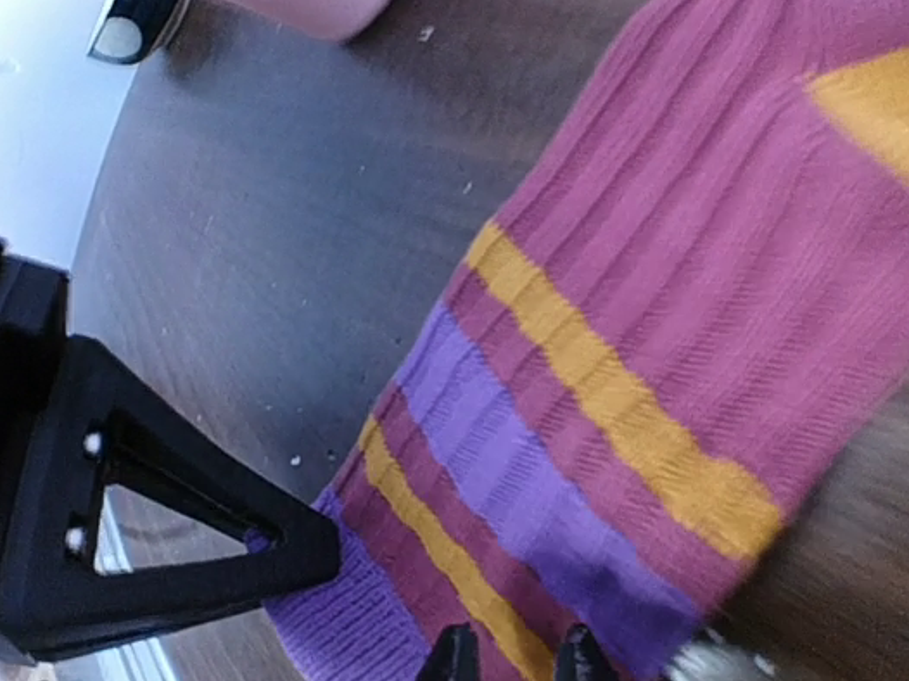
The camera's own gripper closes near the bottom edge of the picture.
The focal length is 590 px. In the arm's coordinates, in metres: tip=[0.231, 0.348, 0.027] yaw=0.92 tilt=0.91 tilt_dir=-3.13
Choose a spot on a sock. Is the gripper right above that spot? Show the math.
Sock: pixel (795, 170)
Where the gripper would land: (552, 635)
Error right in the picture ≈ 0.053 m
Error up in the picture ≈ 0.077 m
Picture right, in the arm's axes = (cos(yaw), sin(yaw)) = (cos(0.92), sin(0.92)) = (0.606, 0.796)
Picture up, in the arm's axes = (-sin(yaw), cos(yaw)) = (-0.796, 0.606)
Move = error right × picture right + error up × picture up = 0.053 × (0.606, 0.796) + 0.077 × (-0.796, 0.606) = (-0.029, 0.089) m
Goal = tip + move = (0.231, 0.348) + (-0.029, 0.089) = (0.202, 0.437) m
Length of the move = √((-0.029)² + 0.089²) = 0.094 m
Lined up (within 0.02 m)? 0.094 ≥ 0.02, so no
